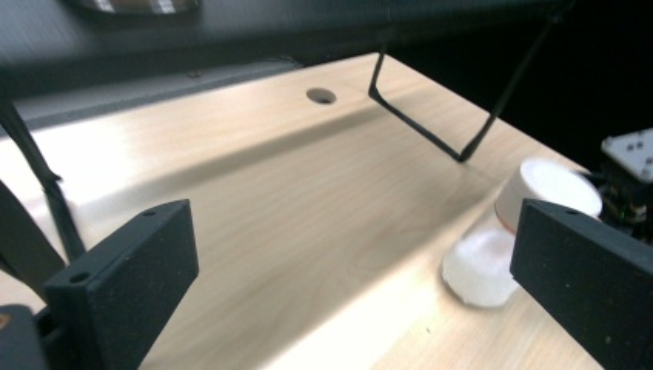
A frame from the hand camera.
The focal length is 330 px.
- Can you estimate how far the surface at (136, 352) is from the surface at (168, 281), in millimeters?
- Estimated: 15 mm.
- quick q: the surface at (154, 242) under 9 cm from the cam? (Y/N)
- Y
